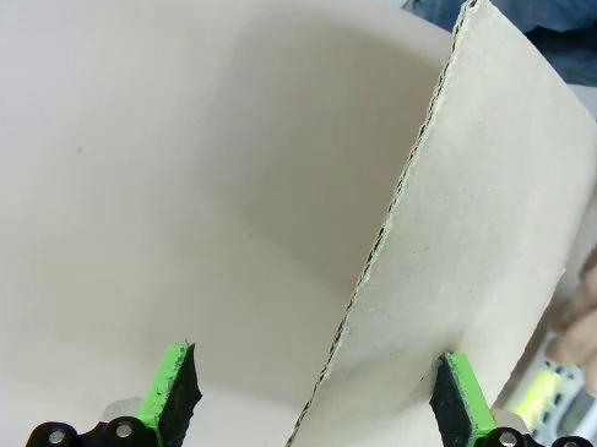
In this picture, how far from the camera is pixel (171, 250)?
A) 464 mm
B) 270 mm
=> B
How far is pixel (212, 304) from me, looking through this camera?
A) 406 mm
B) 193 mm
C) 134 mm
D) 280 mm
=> D
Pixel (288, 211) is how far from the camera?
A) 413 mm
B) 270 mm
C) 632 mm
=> B
